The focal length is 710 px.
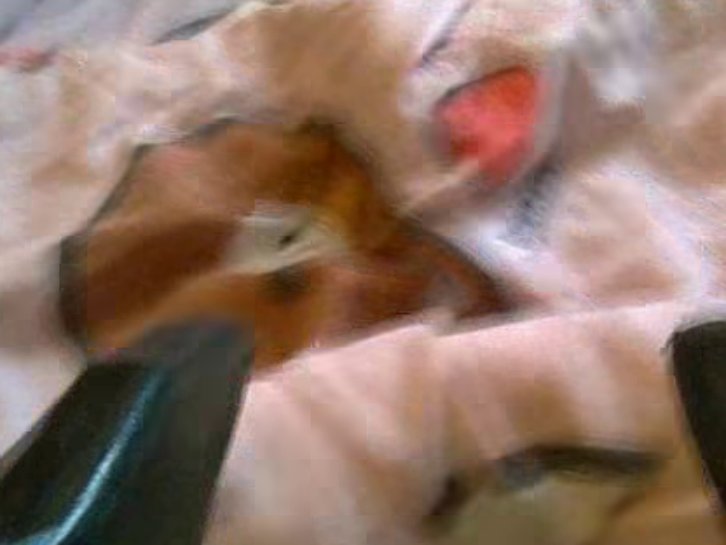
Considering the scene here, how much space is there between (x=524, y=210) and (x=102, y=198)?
183mm

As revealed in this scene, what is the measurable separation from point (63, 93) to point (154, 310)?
4.60 inches

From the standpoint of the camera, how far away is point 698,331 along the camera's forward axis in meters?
0.093

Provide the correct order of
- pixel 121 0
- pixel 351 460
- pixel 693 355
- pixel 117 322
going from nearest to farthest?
pixel 693 355 → pixel 351 460 → pixel 117 322 → pixel 121 0

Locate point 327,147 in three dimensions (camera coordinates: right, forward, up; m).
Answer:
(-0.017, 0.334, 0.058)

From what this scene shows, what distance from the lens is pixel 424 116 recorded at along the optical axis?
0.292m

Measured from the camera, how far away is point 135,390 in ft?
0.232

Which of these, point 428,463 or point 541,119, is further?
point 541,119

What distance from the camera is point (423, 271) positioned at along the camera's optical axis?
28.7cm

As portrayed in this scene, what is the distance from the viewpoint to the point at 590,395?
0.602ft

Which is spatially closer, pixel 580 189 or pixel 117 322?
pixel 117 322

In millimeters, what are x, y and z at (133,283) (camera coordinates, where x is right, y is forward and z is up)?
(-90, 280, -5)

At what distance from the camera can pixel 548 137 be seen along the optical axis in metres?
0.318

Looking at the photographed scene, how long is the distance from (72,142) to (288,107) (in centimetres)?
9.7

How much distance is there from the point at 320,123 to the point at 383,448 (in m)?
0.202

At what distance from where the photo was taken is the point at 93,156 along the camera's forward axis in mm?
312

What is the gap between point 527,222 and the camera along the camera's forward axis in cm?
31.6

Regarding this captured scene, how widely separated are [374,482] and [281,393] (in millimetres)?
32

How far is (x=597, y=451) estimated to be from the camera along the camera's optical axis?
18.0 centimetres

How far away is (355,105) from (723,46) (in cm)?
22.9

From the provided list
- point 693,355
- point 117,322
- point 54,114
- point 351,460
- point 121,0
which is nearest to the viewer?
point 693,355

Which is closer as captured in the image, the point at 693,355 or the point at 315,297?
the point at 693,355

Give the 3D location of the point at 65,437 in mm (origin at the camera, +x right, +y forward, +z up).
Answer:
(-27, 65, -15)
